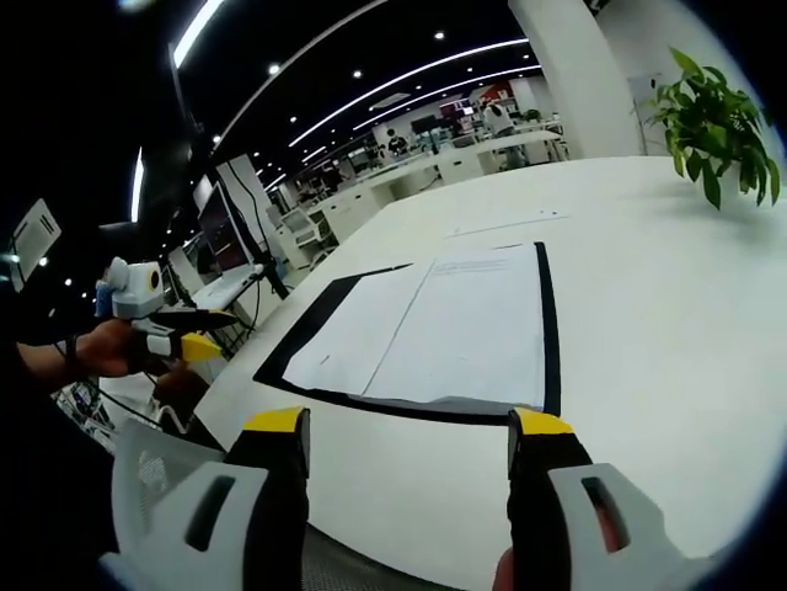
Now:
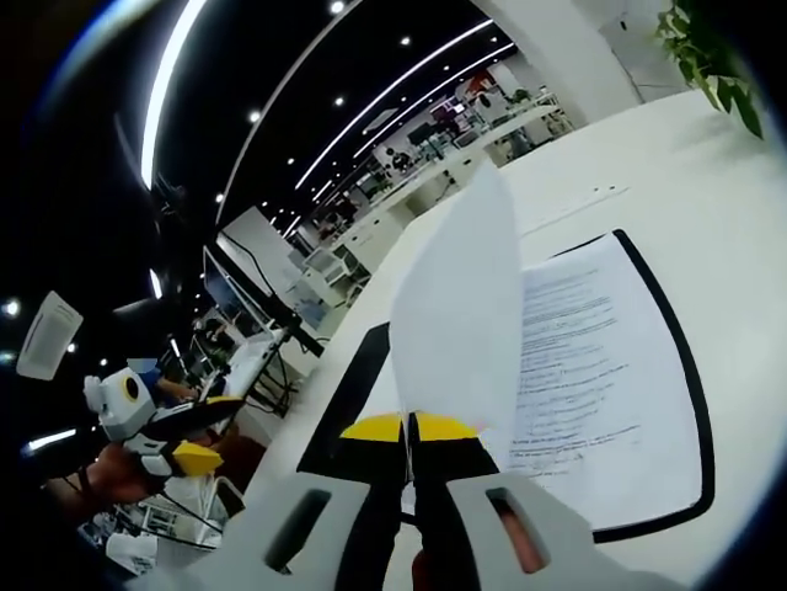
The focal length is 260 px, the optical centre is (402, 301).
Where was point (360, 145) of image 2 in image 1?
[363, 120]
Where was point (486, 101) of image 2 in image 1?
[497, 111]
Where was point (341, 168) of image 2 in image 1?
[338, 136]
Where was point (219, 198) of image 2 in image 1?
[216, 139]
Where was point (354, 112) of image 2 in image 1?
[368, 88]
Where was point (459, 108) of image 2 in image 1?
[468, 111]
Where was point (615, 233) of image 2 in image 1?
[536, 244]
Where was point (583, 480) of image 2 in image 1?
[456, 378]
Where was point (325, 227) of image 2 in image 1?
[307, 190]
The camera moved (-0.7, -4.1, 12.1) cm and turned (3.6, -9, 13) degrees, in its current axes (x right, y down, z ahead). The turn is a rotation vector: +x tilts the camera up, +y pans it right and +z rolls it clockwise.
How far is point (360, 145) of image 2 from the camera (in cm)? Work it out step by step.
In image 1: (363, 120)
Lens distortion: too large to triangulate
Depth by eye ≈ 519.2 cm
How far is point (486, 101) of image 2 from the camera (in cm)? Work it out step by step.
In image 1: (497, 111)
Lens distortion: too large to triangulate
Depth by eye ≈ 317.8 cm
